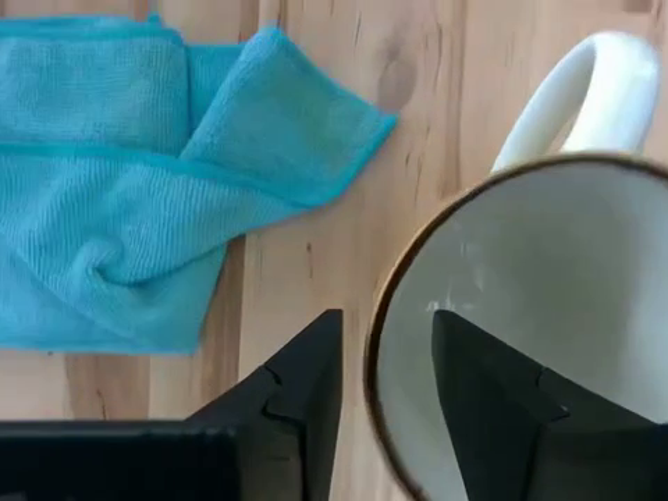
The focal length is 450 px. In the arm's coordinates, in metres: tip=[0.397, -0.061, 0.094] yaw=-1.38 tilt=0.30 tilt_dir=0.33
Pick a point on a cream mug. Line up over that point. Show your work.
Cream mug: pixel (601, 306)
Where the gripper would land: (394, 328)
Offset right in the picture ~ 0.058 m
Offset up in the picture ~ 0.004 m
Picture right, in the arm's axes = (cos(yaw), sin(yaw)) = (cos(-1.38), sin(-1.38)) = (0.190, -0.982)
Picture up, in the arm's axes = (-sin(yaw), cos(yaw)) = (0.982, 0.190)
Move = offset right * picture right + offset up * picture up = 0.058 * (0.190, -0.982) + 0.004 * (0.982, 0.190) = (0.015, -0.056) m
Goal = tip + move = (0.397, -0.061) + (0.015, -0.056) = (0.412, -0.117) m
Distance to move = sqrt(0.015**2 + (-0.056)**2) = 0.058 m
Already lined up (within 0.02 m)? 0.058 >= 0.02, so no
